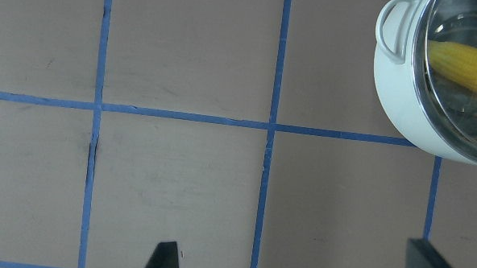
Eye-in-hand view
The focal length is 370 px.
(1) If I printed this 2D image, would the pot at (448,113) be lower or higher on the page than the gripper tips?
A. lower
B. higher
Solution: B. higher
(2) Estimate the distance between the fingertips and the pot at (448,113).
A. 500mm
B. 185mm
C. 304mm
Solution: C. 304mm
